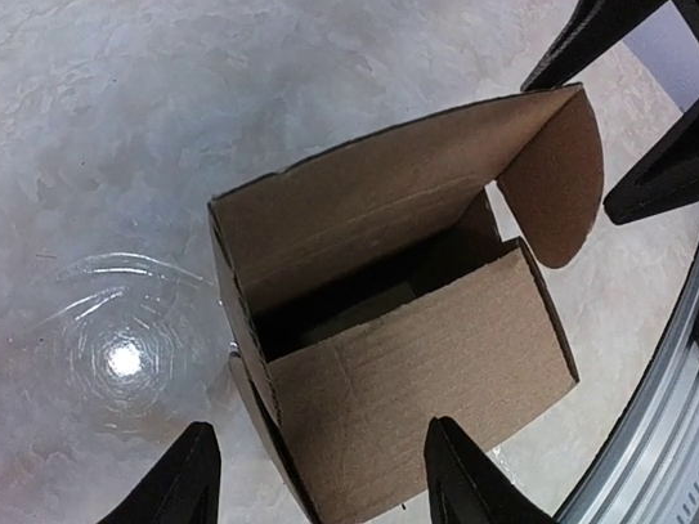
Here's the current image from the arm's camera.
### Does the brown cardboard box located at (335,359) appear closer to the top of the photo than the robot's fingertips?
yes

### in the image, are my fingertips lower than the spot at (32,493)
no

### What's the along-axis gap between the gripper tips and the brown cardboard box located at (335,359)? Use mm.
35 millimetres

